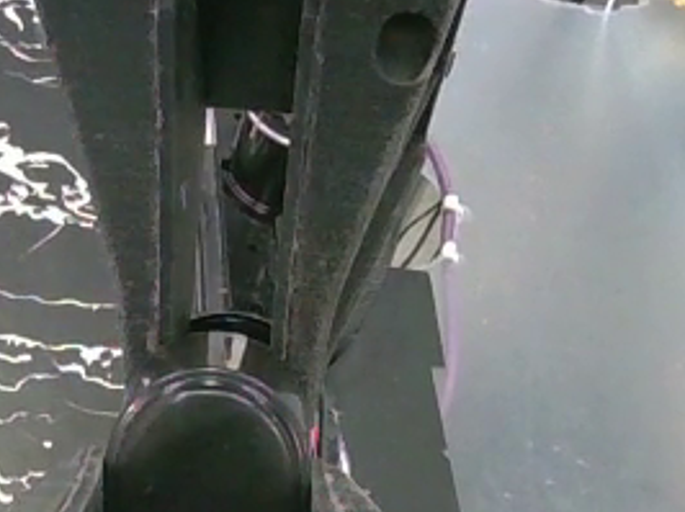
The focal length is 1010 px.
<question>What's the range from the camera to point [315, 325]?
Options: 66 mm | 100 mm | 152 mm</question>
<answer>152 mm</answer>
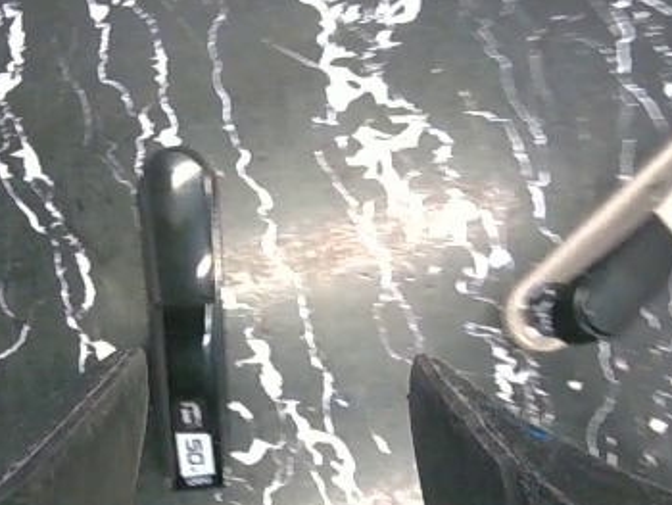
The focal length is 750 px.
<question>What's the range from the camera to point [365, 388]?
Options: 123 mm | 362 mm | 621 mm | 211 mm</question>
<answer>362 mm</answer>
